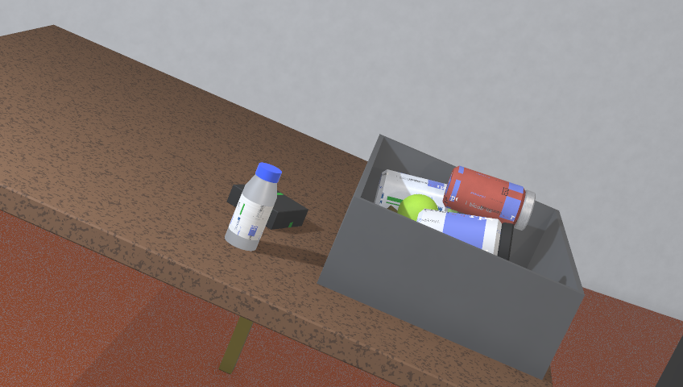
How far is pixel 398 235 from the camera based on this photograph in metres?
1.353

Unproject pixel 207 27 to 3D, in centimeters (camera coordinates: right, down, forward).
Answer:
(-57.4, -71.2, 481.6)

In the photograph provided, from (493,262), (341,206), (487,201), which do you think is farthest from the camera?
(341,206)

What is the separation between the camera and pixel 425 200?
1556 mm

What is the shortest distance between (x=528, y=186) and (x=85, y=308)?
2.661 m

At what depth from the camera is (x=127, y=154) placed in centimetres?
155.3

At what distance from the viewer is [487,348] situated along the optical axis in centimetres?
137.4

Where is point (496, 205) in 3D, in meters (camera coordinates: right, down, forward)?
(0.219, 0.018, 1.590)

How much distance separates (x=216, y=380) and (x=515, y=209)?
1.718 m

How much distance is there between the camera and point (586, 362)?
4505mm

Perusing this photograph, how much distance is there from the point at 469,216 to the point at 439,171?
33.9 centimetres

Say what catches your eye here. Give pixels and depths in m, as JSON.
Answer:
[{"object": "bottle", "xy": [254, 208], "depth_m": 1.370}]

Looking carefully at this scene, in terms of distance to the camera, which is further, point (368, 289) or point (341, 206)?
point (341, 206)

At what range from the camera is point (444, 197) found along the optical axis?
1.625 meters

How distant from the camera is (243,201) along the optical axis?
4.511 ft

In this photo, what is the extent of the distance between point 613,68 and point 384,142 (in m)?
3.666

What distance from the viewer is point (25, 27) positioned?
470.2cm

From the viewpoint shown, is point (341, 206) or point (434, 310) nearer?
point (434, 310)
